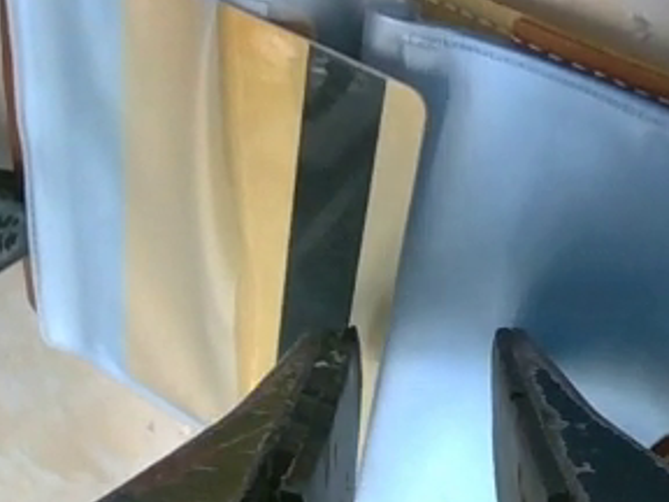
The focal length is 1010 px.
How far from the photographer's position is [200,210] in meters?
0.169

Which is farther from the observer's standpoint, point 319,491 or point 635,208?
point 635,208

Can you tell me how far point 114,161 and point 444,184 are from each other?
0.216ft

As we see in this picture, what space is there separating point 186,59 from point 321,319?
1.78 inches

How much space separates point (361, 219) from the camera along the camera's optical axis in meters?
0.146

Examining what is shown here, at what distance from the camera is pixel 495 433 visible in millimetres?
140

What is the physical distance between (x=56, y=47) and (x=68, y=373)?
9.8cm

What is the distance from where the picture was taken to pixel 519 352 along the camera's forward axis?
12.5 cm

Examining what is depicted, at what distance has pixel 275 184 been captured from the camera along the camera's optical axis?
0.154m

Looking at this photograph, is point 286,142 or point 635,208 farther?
point 286,142

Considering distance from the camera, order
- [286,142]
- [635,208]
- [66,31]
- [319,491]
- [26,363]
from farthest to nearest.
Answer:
[26,363], [66,31], [286,142], [635,208], [319,491]

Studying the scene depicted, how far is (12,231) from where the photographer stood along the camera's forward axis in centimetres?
20.6

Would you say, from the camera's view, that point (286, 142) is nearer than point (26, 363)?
Yes

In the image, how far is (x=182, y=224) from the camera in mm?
174

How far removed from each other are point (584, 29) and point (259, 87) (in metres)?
0.048

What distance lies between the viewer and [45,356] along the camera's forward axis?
0.817 feet

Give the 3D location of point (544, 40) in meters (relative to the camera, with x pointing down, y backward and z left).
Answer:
(-0.027, -0.128, -0.027)

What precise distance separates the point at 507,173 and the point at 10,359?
16.9 centimetres

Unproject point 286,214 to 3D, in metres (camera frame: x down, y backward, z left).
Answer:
(-0.006, -0.155, 0.007)

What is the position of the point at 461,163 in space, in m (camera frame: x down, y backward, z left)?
(-0.012, -0.135, -0.017)

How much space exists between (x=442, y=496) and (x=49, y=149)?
92 mm

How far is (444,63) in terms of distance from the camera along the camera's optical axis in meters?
0.130

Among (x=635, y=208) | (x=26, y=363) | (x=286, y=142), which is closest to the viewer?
(x=635, y=208)
